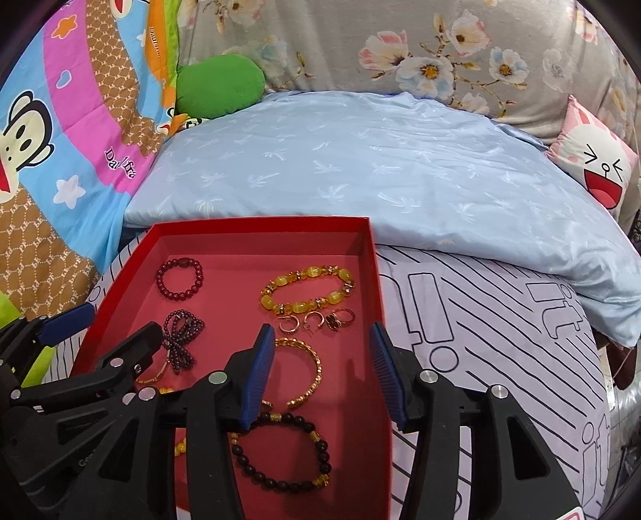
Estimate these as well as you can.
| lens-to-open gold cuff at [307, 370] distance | 17.4 cm. |
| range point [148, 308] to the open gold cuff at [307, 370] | 17.9 cm. |
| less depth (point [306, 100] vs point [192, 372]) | Point [192, 372]. |
